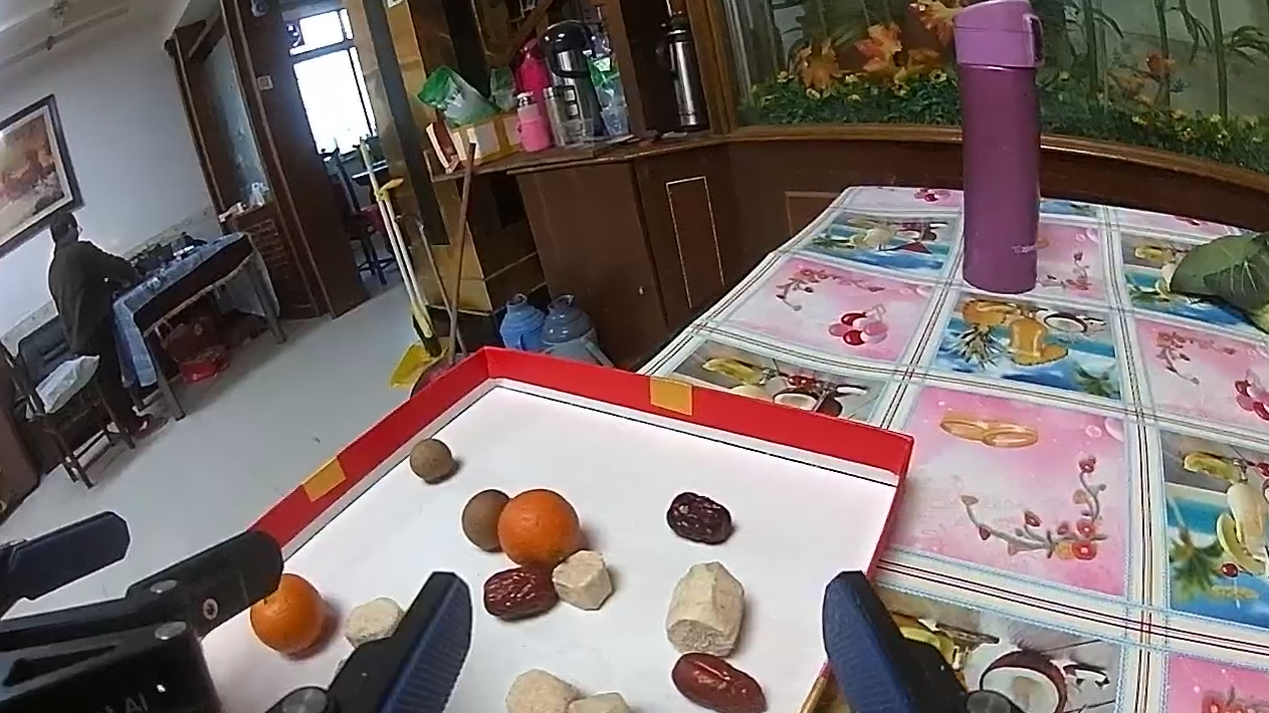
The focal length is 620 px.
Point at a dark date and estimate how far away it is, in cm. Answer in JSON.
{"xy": [697, 517], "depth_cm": 25.2}
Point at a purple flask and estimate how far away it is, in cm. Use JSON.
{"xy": [999, 146], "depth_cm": 35.6}
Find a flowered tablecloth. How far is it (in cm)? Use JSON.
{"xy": [1154, 407], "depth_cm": 26.8}
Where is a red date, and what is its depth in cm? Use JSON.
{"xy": [717, 683], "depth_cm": 18.8}
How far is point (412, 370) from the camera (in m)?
2.347
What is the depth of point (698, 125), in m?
1.516
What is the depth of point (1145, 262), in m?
0.399
